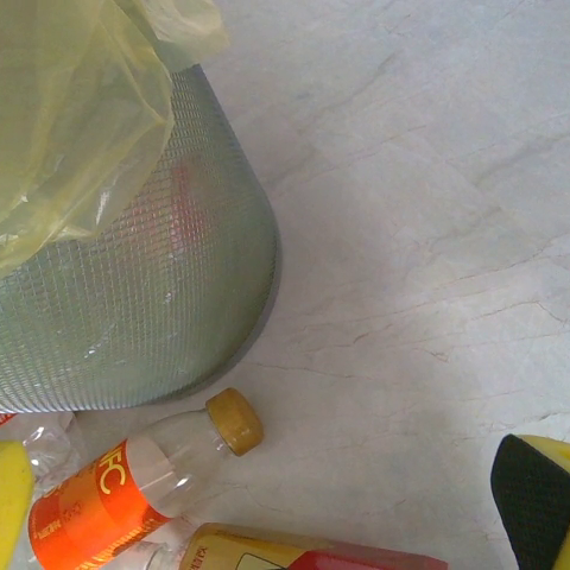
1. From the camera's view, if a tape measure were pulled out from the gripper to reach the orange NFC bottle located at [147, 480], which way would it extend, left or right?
left
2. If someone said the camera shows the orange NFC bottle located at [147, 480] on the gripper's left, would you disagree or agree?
agree
